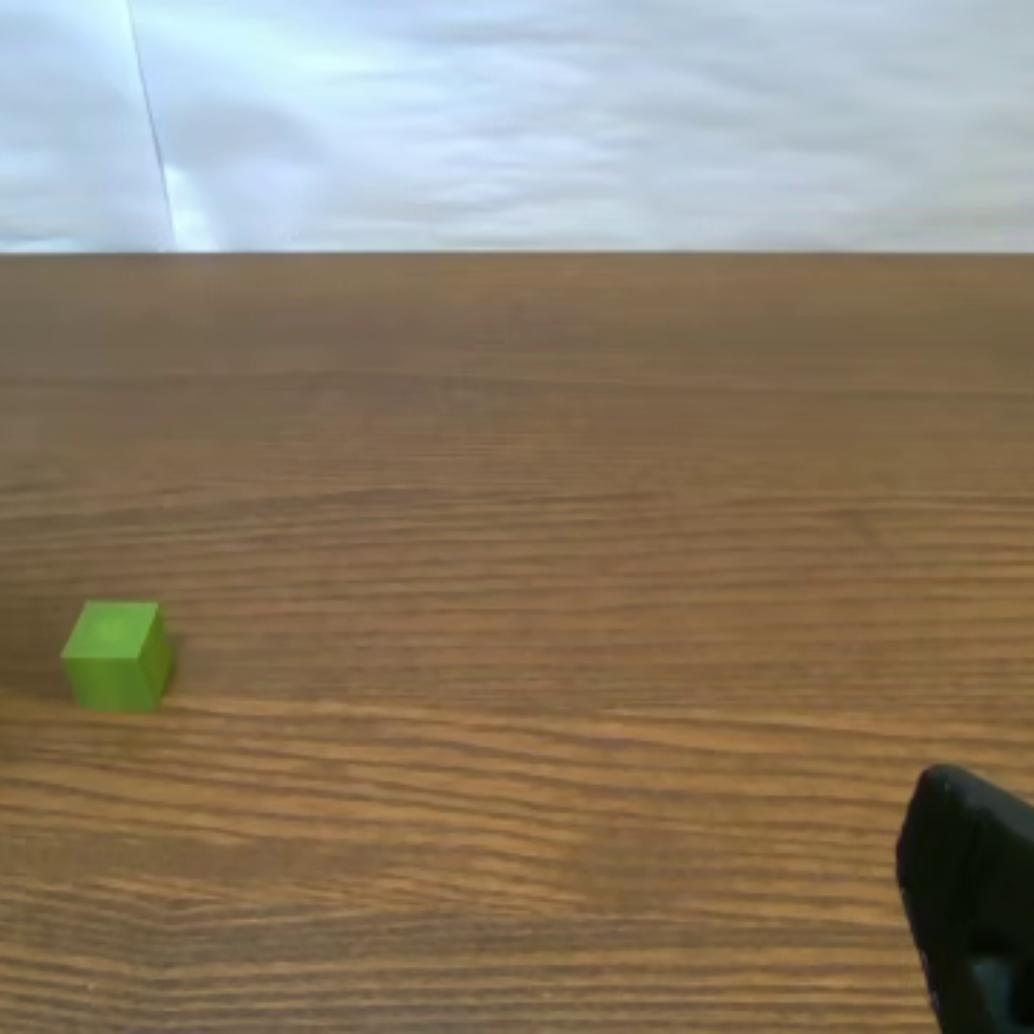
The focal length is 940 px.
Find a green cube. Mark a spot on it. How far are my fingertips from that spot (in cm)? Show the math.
Where the fingertips would meet: pixel (438, 816), depth ≈ 9.9 cm
Green cube: pixel (119, 659), depth ≈ 31.4 cm
Forward = object depth − fingertip depth = 31.4 − 9.9 = 21.5 cm
Right of the fingertips ≈ -10.6 cm
Down from the fingertips ≈ 1.4 cm
Total distance = √(forward² + right² + down²) = √(21.5² + (-10.6)² + 1.4²) = 24.0 cm
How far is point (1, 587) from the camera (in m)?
0.38
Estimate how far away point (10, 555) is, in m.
0.40
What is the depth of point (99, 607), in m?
0.33
